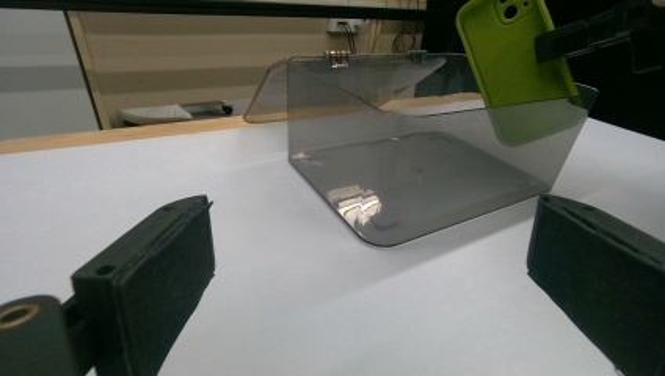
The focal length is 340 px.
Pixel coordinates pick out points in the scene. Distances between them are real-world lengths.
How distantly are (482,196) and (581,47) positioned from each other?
152 millimetres

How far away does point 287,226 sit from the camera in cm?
25.6

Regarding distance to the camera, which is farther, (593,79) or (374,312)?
(593,79)

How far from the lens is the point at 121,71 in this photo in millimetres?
1184

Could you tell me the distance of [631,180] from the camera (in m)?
0.366

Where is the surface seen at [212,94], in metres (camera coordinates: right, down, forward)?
(-0.495, -0.384, 1.393)

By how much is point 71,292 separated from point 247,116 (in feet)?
0.914

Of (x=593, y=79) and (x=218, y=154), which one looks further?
(x=593, y=79)

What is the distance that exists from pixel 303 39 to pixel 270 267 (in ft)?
4.633

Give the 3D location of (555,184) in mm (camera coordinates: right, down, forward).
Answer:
(229, -4, 348)

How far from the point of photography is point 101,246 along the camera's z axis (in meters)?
0.221

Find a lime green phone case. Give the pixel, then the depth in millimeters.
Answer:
(512, 58), 330 millimeters

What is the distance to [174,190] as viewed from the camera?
0.286m

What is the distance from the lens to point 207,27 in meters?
1.245

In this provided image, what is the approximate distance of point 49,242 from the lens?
0.223 m

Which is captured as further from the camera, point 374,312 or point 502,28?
point 502,28

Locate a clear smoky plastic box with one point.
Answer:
[424, 157]

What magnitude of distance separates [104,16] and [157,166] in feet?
3.574

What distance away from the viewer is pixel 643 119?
0.944m
